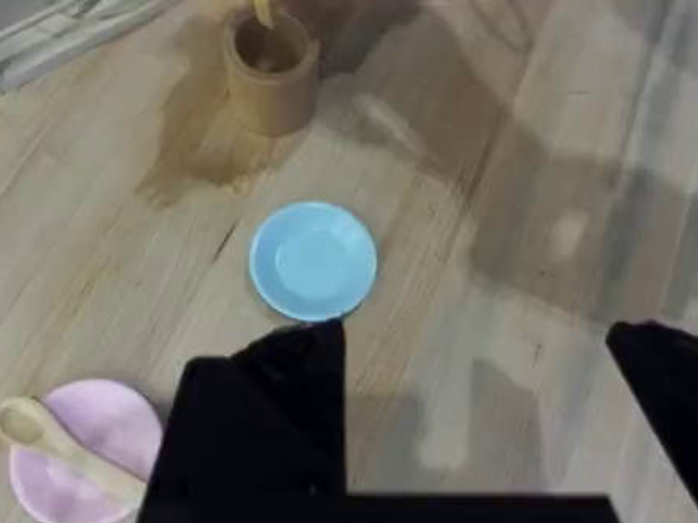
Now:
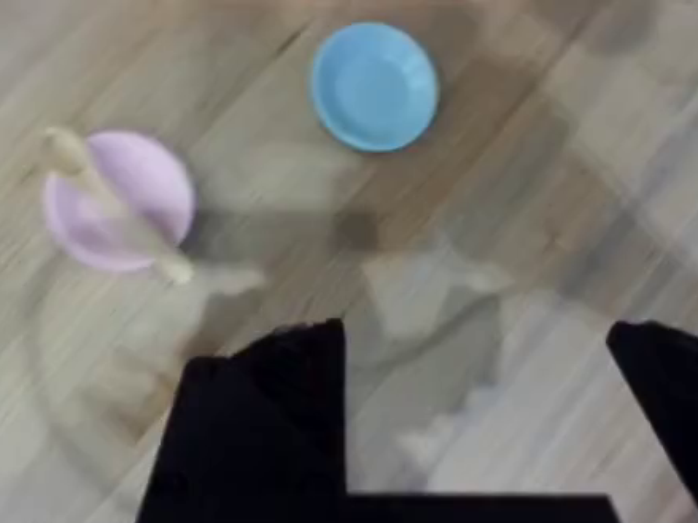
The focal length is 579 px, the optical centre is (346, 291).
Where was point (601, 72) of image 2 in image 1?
[524, 176]
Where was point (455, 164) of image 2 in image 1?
[414, 305]
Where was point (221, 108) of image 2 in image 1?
[171, 327]
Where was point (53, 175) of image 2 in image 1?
[13, 449]
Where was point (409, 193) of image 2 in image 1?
[378, 347]
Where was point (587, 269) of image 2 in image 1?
[586, 365]
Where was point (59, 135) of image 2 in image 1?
[14, 407]
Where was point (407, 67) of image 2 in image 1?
[337, 229]
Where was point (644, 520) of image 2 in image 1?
out of view
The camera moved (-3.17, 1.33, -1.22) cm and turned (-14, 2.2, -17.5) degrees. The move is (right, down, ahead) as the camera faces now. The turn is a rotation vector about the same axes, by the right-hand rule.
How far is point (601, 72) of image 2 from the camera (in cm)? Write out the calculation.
In image 1: (524, 176)
Lens distortion: small
With the camera's turn undone = (524, 176) rotated by (14, -2.2, 17.5) degrees = (562, 85)
Parallax in x = 562 - 601 = -39 px
Pixels from centre = 562 - 346 = 216 px
Depth = (focal length * move right - pixels from centre * move ahead) / parallax = (579 * (-3.17) - 216 * (-1.22)) / (-39) = (-1835.43 - (-263.52)) / (-39) = -1571.91 / (-39) = 40.3 cm
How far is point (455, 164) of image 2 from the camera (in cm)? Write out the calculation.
In image 1: (414, 305)
Lens distortion: small
With the camera's turn undone = (414, 305) rotated by (14, -2.2, 17.5) degrees = (407, 181)
Parallax in x = 407 - 455 = -48 px
Pixels from centre = 407 - 346 = 61 px
Depth = (focal length * move right - pixels from centre * move ahead) / parallax = (579 * (-3.17) - 61 * (-1.22)) / (-48) = (-1835.43 - (-74.42)) / (-48) = -1761.01 / (-48) = 36.7 cm
